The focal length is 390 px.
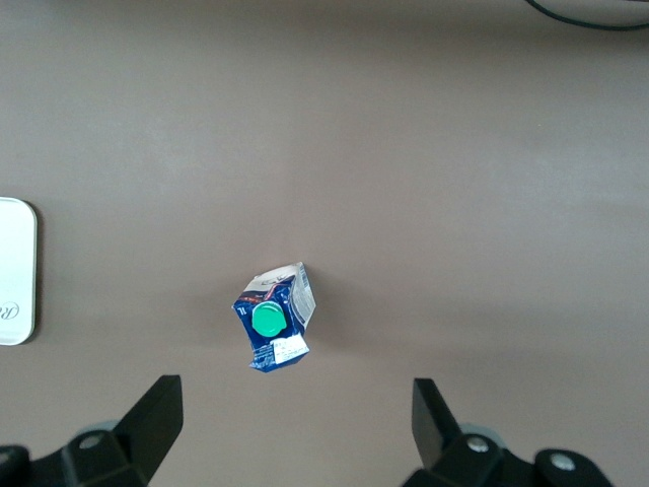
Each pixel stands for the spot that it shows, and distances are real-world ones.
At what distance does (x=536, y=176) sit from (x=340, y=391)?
430mm

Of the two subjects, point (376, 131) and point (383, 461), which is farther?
point (383, 461)

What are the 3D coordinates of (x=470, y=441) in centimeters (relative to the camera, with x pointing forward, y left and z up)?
(10.5, -3.9, -5.3)

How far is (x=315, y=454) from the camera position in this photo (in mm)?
603

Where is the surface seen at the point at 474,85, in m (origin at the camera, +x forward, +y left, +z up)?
(0.556, -0.209, 0.227)

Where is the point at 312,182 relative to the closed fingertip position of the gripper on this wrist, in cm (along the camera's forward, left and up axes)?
(40.6, 1.0, 15.1)

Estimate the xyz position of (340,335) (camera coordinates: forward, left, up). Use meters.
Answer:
(0.587, -0.020, -0.135)

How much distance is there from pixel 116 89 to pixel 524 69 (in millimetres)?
587

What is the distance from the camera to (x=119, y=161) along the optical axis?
570 millimetres

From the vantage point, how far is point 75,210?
1.894ft

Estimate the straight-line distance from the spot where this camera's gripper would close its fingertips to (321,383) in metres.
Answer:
0.455

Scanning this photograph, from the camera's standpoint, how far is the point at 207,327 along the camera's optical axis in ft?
1.933

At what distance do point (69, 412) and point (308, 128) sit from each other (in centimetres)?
56.9

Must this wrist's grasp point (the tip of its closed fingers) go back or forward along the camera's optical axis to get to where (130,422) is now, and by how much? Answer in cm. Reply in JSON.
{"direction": "back", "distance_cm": 4.7}

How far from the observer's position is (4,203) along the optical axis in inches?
22.45

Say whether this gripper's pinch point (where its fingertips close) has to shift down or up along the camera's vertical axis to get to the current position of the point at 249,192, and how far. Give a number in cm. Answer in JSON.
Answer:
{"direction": "up", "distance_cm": 13.7}

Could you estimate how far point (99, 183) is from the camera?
57.4 cm

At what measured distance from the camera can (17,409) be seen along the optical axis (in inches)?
23.75

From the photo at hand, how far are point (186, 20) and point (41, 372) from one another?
1.872 feet

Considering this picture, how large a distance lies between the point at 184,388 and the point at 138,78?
463 mm

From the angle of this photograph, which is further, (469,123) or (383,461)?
(383,461)

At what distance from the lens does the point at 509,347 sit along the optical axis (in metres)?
0.586

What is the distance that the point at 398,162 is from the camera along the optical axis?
0.566 m

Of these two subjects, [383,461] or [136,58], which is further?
[383,461]

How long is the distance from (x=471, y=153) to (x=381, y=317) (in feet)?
0.888
